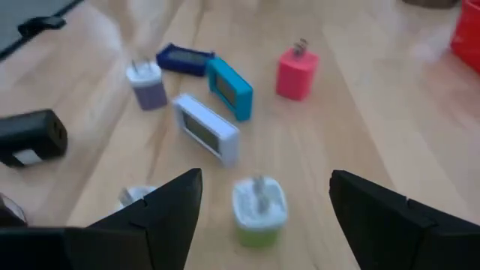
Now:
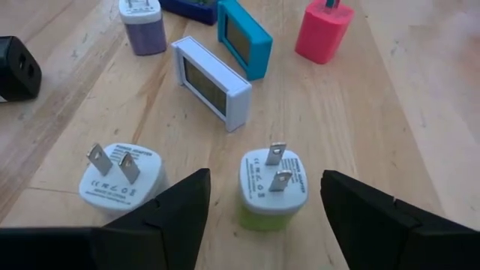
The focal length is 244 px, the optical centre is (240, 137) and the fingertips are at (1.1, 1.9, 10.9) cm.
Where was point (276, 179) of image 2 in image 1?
[261, 202]
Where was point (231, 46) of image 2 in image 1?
[221, 94]
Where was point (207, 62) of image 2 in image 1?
[201, 113]
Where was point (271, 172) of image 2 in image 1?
[257, 197]
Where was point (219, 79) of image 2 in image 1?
[212, 126]
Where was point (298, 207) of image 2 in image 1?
[282, 223]
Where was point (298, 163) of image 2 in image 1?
[278, 188]
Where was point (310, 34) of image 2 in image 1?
[286, 79]
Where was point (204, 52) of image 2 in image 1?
[198, 105]
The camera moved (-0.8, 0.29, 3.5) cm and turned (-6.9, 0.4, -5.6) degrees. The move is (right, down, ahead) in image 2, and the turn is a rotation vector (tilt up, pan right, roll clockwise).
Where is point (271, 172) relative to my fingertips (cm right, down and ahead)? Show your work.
Same point in image 1: (257, 197)
Lens distortion: small
Corrected for the turn = (257, 197) rotated by (6.9, -0.4, 5.6) degrees = (251, 168)
Disparity in x = 251 - 271 = -20 px
Pixels from centre = 251 - 240 = 11 px
Depth = (focal length × move right - pixels from centre × move ahead) / disparity = (244 × (-0.8) - 11 × 3.5) / (-20) = (-195.2 - 38.5) / (-20) = -233.7 / (-20) = 11.7 cm
Right of the camera = (x - centre x) × depth / focal length = (271 - 240) × 11.7 / 244 = 1.5 cm
Down from the camera = (y - centre y) × depth / focal length = (172 - 137) × 11.7 / 244 = 1.7 cm
From the fingertips = (right, down, depth) - fingertips = (1.5, 1.7, 11.7) - (1.1, 1.9, 10.9) = (0.4, -0.2, 0.8) cm
Would closing now pinch that exact spot? maybe
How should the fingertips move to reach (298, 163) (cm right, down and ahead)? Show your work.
Same point in image 1: (278, 188)
Lens distortion: small
Corrected for the turn = (278, 188) rotated by (6.9, -0.4, 5.6) degrees = (272, 161)
Disparity in x = 272 - 298 = -26 px
Pixels from centre = 272 - 240 = 32 px
Depth = (focal length × move right - pixels from centre × move ahead) / disparity = (244 × (-0.8) - 32 × 3.5) / (-26) = (-195.2 - 112) / (-26) = -307.2 / (-26) = 11.8 cm
Right of the camera = (x - centre x) × depth / focal length = (298 - 240) × 11.8 / 244 = 2.8 cm
Down from the camera = (y - centre y) × depth / focal length = (163 - 137) × 11.8 / 244 = 1.3 cm
From the fingertips = (right, down, depth) - fingertips = (2.8, 1.3, 11.8) - (1.1, 1.9, 10.9) = (1.7, -0.6, 0.9) cm
Would closing now pinch that exact spot? maybe
